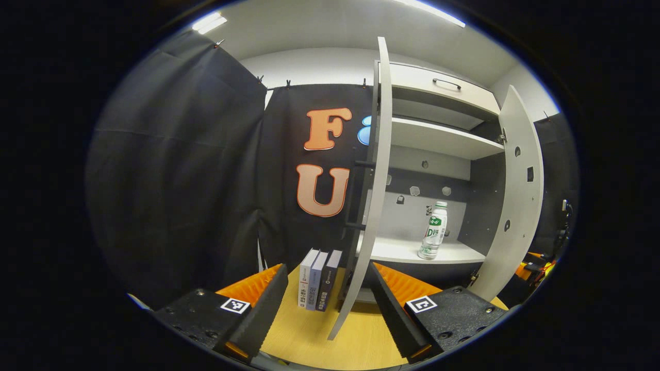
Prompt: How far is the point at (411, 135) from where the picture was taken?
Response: 52.5cm

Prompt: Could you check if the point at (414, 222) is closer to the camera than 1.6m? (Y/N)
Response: Y

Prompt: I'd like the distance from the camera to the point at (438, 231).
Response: 38.9cm

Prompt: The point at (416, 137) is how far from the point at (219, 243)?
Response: 101.3cm

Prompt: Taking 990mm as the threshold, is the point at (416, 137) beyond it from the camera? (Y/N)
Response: N

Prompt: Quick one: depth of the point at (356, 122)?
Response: 88.6cm

